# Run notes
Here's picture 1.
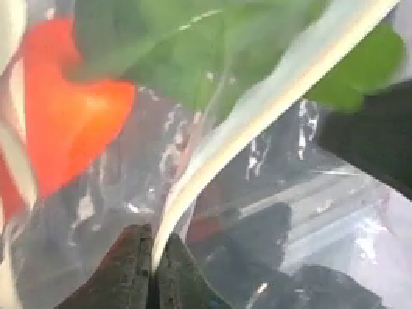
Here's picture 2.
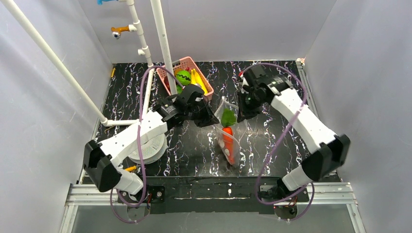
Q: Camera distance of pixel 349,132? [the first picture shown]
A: 7.6 inches
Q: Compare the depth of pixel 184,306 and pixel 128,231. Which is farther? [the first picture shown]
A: pixel 128,231
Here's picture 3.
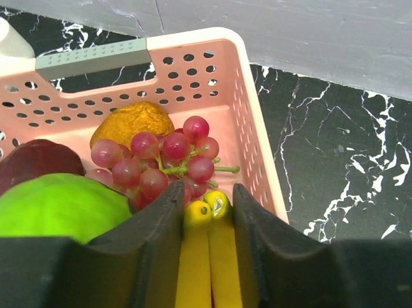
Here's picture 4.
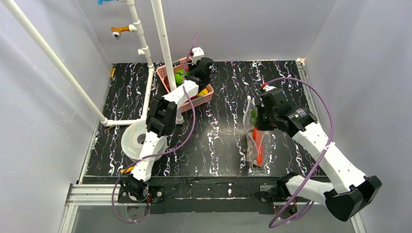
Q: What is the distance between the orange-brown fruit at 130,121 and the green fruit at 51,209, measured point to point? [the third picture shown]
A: 4.5 inches
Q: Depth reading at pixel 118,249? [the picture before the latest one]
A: 2.6 inches
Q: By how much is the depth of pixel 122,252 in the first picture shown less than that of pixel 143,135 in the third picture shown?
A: 2.5 inches
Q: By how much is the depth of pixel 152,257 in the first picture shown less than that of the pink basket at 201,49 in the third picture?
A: 2.9 inches
